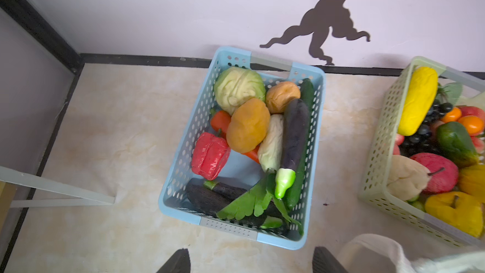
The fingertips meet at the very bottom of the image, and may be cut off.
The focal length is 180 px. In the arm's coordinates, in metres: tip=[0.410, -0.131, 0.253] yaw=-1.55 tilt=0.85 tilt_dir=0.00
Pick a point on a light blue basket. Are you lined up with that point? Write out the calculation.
Light blue basket: at (242, 173)
Where the gripper would land if it went straight down: (245, 242)
Error right in the image: about -0.005 m
Error up in the image: about 0.114 m
Image right, in the arm's axes = (cos(yaw), sin(yaw)) = (cos(-1.55), sin(-1.55)) = (0.021, -1.000)
Image up, in the arm's axes = (-sin(yaw), cos(yaw)) = (1.000, 0.021)
Move = error right * image right + error up * image up = -0.005 * (0.021, -1.000) + 0.114 * (1.000, 0.021) = (0.114, 0.007) m
New position = tip + move = (0.410, -0.131) + (0.114, 0.007) = (0.524, -0.124) m
Distance to move = sqrt(0.114^2 + 0.007^2) = 0.114 m
Lined up (within 0.02 m)? 0.114 >= 0.02, so no
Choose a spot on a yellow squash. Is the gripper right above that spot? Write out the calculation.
Yellow squash: at (423, 81)
Where the gripper would land if it went straight down: (245, 242)
Error right in the image: about 0.318 m
Error up in the image: about 0.244 m
Image right, in the arm's axes = (cos(yaw), sin(yaw)) = (cos(-1.55), sin(-1.55)) = (0.021, -1.000)
Image up, in the arm's axes = (-sin(yaw), cos(yaw)) = (1.000, 0.021)
Move = error right * image right + error up * image up = 0.318 * (0.021, -1.000) + 0.244 * (1.000, 0.021) = (0.251, -0.313) m
New position = tip + move = (0.410, -0.131) + (0.251, -0.313) = (0.661, -0.444) m
Distance to move = sqrt(0.251^2 + (-0.313)^2) = 0.401 m
Lined up (within 0.02 m)? 0.401 >= 0.02, so no
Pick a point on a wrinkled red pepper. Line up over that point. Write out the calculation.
Wrinkled red pepper: at (212, 150)
Where the gripper would land if it went straight down: (245, 242)
Error right in the image: about -0.054 m
Error up in the image: about 0.134 m
Image right, in the arm's axes = (cos(yaw), sin(yaw)) = (cos(-1.55), sin(-1.55)) = (0.021, -1.000)
Image up, in the arm's axes = (-sin(yaw), cos(yaw)) = (1.000, 0.021)
Move = error right * image right + error up * image up = -0.054 * (0.021, -1.000) + 0.134 * (1.000, 0.021) = (0.133, 0.057) m
New position = tip + move = (0.410, -0.131) + (0.133, 0.057) = (0.543, -0.074) m
Distance to move = sqrt(0.133^2 + 0.057^2) = 0.145 m
Already lined up (within 0.02 m)? 0.145 >= 0.02, so no
